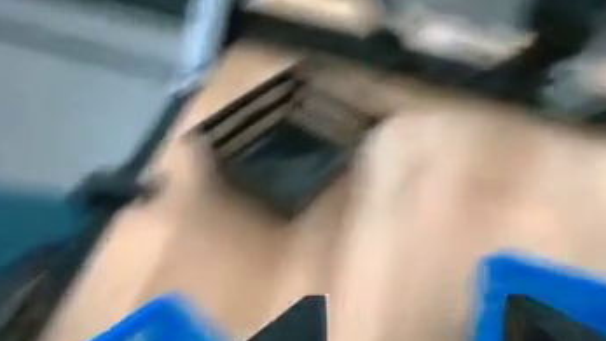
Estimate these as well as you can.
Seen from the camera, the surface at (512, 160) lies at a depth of 0.59 meters.
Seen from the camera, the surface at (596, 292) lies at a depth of 0.38 meters.
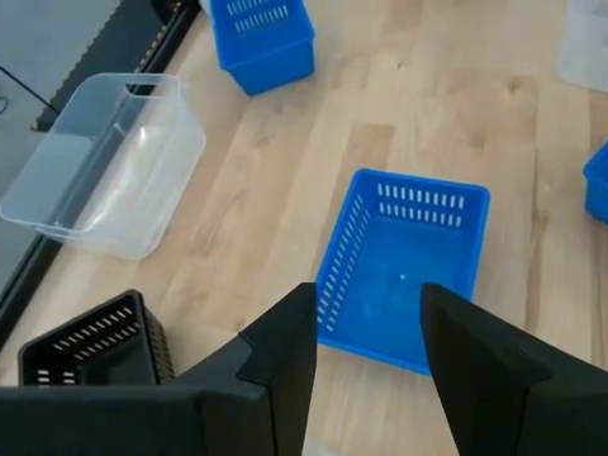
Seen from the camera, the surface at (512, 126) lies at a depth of 0.40 meters.
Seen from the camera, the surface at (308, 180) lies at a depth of 0.43 meters.
